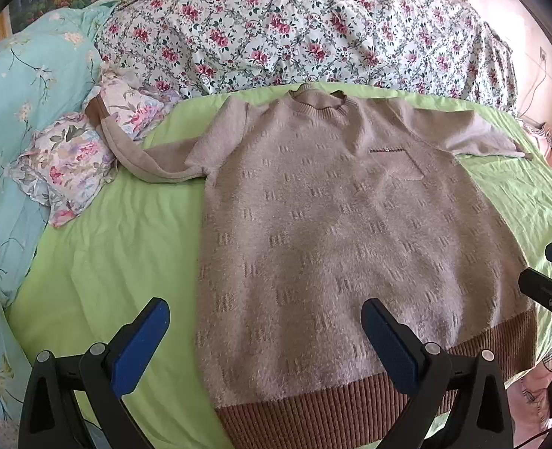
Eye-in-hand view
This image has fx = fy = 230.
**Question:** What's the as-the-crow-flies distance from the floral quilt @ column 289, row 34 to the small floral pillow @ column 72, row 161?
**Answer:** Roughly 22.3 inches

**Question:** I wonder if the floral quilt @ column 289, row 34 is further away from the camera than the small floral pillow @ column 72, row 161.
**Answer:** Yes

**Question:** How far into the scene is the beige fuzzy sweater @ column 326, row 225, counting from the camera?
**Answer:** Roughly 11.0 inches

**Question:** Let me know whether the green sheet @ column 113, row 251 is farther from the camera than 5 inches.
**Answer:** Yes

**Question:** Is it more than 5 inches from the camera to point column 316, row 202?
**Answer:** Yes

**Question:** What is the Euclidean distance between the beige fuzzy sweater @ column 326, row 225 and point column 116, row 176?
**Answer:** Roughly 17.3 inches

